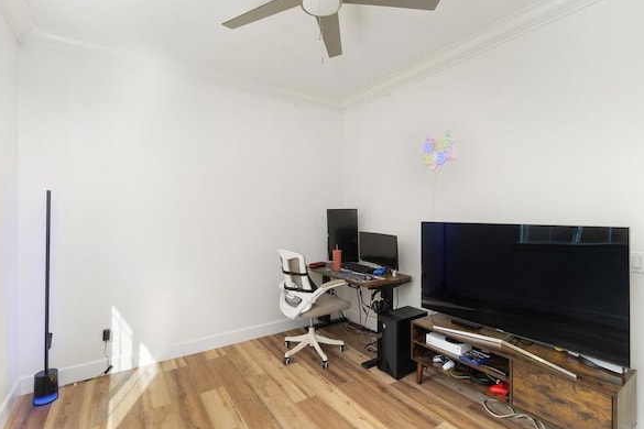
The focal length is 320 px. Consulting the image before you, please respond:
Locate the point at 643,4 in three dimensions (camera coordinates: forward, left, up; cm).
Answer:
(187, -188, 123)

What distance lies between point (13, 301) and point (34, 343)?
40 centimetres

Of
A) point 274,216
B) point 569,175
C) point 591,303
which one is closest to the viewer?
point 591,303

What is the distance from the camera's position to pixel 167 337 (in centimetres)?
306

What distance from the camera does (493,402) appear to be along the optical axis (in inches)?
92.4

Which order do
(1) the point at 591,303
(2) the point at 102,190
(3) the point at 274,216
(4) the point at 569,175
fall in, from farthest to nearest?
(3) the point at 274,216 → (2) the point at 102,190 → (4) the point at 569,175 → (1) the point at 591,303

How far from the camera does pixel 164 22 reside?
7.79 feet

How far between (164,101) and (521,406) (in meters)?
3.73

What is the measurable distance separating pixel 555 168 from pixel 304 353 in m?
2.67

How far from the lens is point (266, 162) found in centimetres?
365

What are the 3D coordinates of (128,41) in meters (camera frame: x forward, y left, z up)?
(2.63, 1.61, 1.44)

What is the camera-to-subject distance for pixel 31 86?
250 centimetres

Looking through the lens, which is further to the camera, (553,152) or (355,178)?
(355,178)

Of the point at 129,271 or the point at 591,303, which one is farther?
the point at 129,271

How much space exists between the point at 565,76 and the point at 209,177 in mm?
3084

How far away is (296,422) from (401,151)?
2653mm

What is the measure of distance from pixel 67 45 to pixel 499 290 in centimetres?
386

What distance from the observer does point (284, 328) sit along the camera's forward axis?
12.3ft

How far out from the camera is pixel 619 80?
1.95 meters

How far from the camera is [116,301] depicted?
2.82m

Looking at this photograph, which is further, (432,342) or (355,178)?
(355,178)

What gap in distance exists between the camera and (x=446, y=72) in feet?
9.66

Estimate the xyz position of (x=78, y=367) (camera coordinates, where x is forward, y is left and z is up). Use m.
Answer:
(2.66, 2.05, -1.29)
